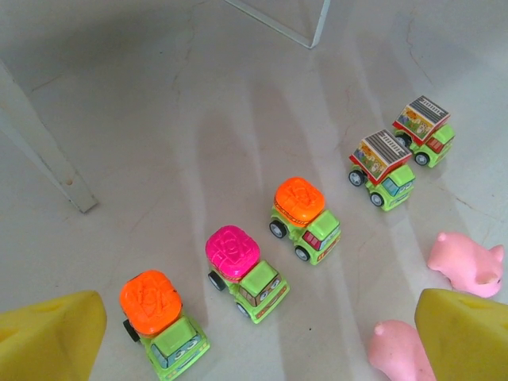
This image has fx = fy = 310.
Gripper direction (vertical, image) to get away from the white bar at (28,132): down.
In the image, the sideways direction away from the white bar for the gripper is right.
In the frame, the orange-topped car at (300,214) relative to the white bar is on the right.
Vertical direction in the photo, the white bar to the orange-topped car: down.
